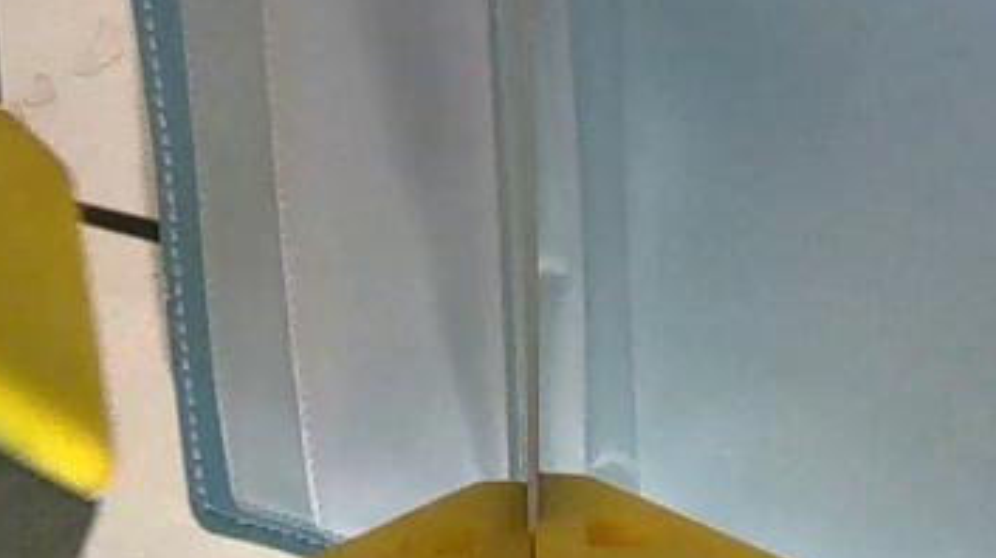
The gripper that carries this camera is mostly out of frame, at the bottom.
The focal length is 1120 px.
would 7.6 centimetres of forward travel leave the gripper short of the thin sheet at (x=523, y=176)
Return a boolean. -> False
In the gripper frame, what is the left/right and up/down move toward the thin sheet at (x=523, y=176), in cm? -> 0.0 centimetres left; 1.2 centimetres up.
